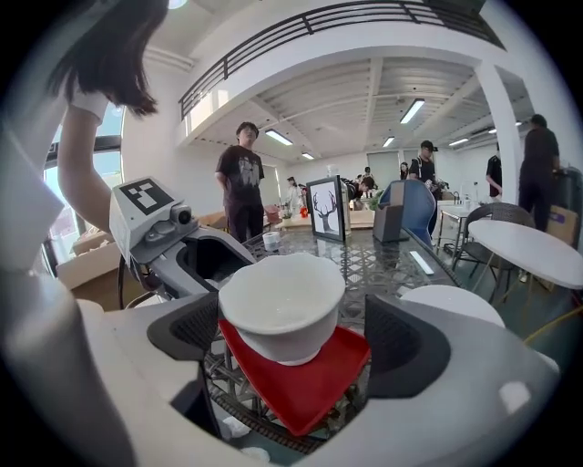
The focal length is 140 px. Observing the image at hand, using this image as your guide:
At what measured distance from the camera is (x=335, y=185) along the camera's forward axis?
1.268 ft

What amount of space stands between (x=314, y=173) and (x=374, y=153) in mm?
2507

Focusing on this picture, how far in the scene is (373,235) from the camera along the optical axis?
1.367ft

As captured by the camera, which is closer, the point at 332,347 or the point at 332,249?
the point at 332,347

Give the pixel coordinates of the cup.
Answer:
(282, 306)

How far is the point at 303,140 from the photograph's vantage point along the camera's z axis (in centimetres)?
387.7

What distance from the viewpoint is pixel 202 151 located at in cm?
282.7

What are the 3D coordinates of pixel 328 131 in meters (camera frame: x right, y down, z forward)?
(1.069, -2.831, 3.415)

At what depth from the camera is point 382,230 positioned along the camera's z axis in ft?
1.150

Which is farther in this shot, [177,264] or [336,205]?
[336,205]

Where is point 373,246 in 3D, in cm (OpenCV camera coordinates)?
(22.7, 4.7, 34.9)

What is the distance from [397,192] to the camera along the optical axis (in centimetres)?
33.3

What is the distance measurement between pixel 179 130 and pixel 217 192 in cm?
178.7

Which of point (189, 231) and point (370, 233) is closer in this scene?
point (189, 231)

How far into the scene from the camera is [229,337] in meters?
0.134

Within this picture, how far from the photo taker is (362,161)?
4.630 metres

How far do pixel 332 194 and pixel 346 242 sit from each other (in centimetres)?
15.5

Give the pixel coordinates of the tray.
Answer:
(313, 384)

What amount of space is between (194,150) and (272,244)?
11.947ft
